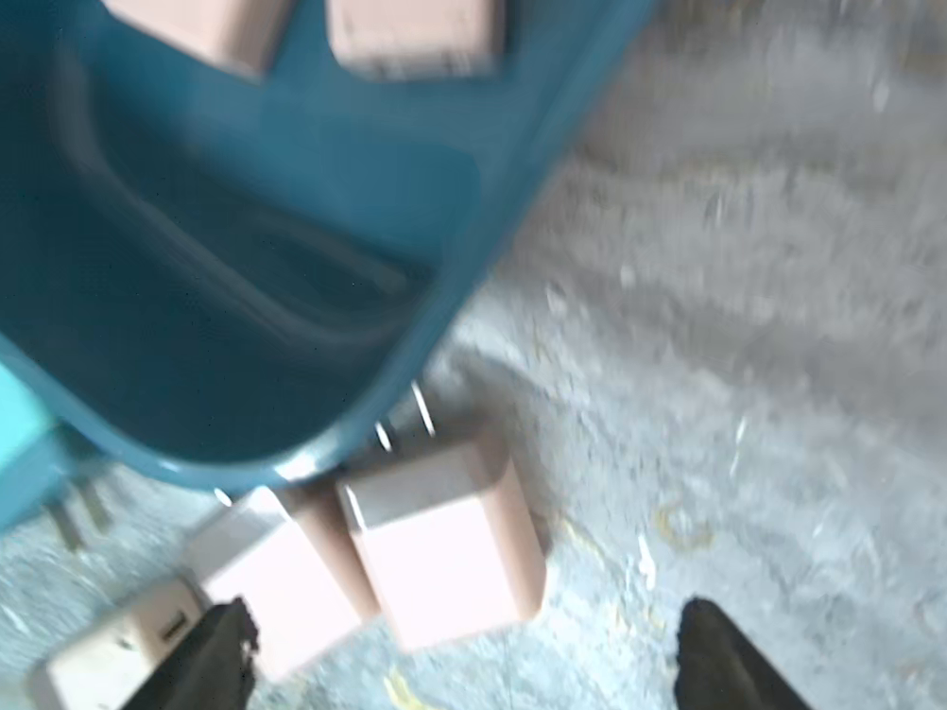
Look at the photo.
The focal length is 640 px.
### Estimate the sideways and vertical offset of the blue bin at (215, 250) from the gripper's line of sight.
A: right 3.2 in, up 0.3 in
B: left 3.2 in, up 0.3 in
B

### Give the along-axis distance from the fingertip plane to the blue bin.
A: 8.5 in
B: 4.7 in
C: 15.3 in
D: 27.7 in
B

